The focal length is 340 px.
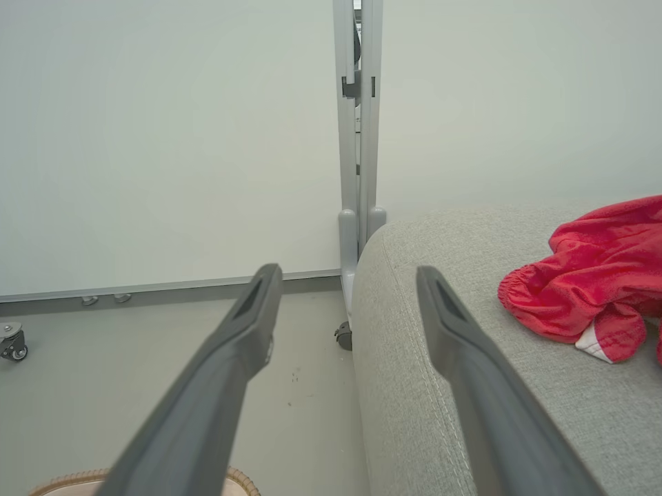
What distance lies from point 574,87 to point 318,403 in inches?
31.96

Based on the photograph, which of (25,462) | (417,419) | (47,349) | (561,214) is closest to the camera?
(417,419)

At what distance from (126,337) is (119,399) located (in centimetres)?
19.2

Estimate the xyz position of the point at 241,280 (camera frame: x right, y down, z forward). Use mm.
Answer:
(-228, 82, 859)

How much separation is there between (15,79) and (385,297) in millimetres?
775

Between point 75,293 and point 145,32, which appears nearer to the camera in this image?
point 145,32

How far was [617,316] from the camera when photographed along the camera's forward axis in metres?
0.219

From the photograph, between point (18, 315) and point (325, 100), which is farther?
point (18, 315)

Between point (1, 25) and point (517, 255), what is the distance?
888mm

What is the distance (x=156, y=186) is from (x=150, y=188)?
0.013 meters

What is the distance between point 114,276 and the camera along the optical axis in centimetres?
83.2

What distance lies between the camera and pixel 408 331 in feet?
1.030

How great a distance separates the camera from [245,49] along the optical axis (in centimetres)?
62.1

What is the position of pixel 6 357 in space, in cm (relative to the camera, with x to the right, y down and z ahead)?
(-73.6, 24.7, 72.4)

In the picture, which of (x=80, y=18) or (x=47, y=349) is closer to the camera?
(x=80, y=18)

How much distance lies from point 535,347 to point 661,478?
10.3 centimetres

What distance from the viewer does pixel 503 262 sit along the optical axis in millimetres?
339

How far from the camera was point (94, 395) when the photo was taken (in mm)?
665

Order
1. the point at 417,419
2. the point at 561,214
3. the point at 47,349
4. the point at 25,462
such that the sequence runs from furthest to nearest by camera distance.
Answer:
the point at 47,349
the point at 25,462
the point at 561,214
the point at 417,419

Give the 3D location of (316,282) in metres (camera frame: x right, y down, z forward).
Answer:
(-0.039, 0.097, 0.930)

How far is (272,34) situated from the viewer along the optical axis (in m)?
0.612

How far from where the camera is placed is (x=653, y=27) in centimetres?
62.1

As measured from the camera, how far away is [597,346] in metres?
0.224
